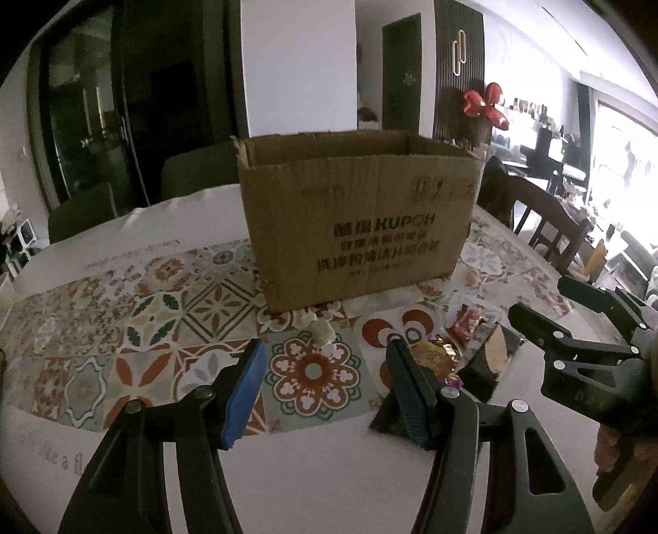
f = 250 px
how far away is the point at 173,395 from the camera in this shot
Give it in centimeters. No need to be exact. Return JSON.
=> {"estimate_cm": 18}
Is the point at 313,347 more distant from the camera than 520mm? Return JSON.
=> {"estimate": false}
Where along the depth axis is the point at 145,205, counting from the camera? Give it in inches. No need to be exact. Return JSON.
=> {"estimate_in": 50}
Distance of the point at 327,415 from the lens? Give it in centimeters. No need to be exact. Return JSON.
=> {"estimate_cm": 18}
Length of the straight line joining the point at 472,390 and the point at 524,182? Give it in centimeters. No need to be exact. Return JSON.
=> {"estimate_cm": 59}
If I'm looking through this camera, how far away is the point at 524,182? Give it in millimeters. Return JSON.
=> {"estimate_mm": 464}
